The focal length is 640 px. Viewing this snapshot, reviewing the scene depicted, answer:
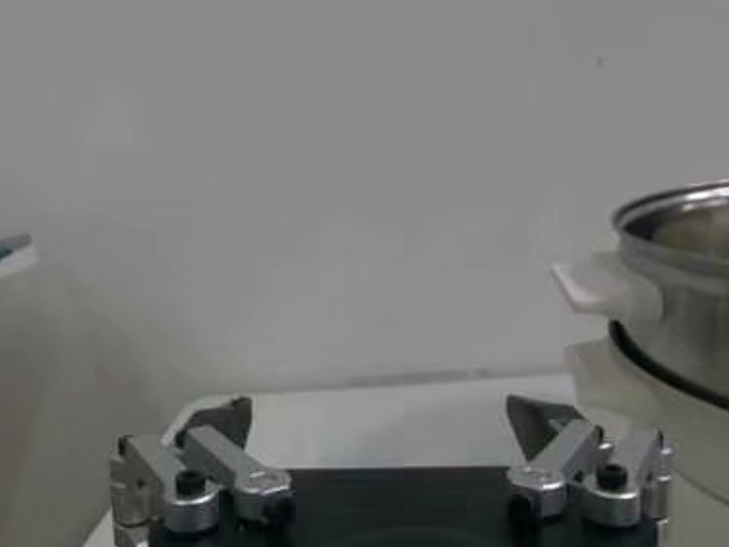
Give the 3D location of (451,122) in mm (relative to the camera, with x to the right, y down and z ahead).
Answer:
(88, -154, 650)

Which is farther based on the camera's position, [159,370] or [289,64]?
[159,370]

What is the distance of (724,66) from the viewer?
0.617 m

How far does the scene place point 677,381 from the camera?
328mm

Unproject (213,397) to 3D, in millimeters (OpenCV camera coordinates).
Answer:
(-177, 144, 741)

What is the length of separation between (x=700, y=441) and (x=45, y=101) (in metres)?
0.684

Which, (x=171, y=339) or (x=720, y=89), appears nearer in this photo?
(x=720, y=89)

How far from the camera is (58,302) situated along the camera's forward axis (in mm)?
736

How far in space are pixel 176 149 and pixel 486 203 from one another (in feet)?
1.104

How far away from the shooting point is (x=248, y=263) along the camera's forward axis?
70.6 cm

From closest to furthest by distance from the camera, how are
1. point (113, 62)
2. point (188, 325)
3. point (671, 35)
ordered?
point (671, 35) < point (113, 62) < point (188, 325)

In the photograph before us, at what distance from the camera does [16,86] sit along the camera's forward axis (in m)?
0.675

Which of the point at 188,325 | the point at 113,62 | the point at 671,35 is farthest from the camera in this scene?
the point at 188,325

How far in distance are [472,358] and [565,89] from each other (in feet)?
0.982

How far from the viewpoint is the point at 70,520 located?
31.98 inches

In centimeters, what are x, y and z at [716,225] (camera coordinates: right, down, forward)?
(25.6, -3.5, 46.5)

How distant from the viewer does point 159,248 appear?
71.0 centimetres

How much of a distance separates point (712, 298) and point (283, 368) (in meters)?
0.515

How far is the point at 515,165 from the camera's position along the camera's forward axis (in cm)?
65.7

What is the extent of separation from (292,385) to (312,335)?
6.6 centimetres

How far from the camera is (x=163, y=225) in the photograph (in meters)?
0.702

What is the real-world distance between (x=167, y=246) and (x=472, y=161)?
34.8 cm

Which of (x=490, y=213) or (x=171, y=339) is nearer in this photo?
(x=490, y=213)
